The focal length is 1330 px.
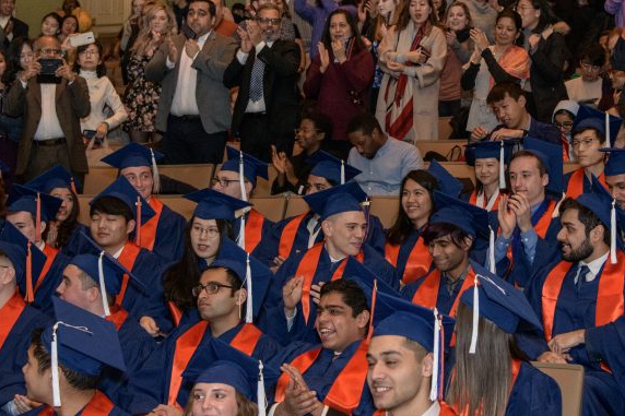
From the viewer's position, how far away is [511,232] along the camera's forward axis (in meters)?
6.54

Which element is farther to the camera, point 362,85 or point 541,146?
point 362,85

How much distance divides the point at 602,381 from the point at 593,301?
47 cm

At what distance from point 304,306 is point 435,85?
11.7 ft

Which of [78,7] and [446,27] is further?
[78,7]

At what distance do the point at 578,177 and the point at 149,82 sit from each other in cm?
430

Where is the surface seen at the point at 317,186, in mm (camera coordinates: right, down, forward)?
(31, -131, 7961)

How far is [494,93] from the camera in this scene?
26.9 feet

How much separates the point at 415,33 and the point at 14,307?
163 inches

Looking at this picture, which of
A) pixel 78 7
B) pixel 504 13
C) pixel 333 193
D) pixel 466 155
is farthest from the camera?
pixel 78 7

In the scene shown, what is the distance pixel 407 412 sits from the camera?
418 cm

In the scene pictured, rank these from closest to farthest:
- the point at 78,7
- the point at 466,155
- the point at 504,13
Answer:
the point at 466,155
the point at 504,13
the point at 78,7

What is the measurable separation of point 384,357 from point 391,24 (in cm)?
619

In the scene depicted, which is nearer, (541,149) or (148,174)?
(541,149)

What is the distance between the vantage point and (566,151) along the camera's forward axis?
8.91m

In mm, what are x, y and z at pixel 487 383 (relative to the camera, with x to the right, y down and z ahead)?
(612, 614, 4640)

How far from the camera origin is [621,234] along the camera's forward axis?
19.7 ft

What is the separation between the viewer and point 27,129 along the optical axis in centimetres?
980

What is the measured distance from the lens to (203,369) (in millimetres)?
4637

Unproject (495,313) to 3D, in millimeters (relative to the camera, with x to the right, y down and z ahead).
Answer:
(633, 368, 4587)

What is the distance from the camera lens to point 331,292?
550 centimetres

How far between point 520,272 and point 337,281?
1.23m

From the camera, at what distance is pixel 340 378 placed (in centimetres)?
555
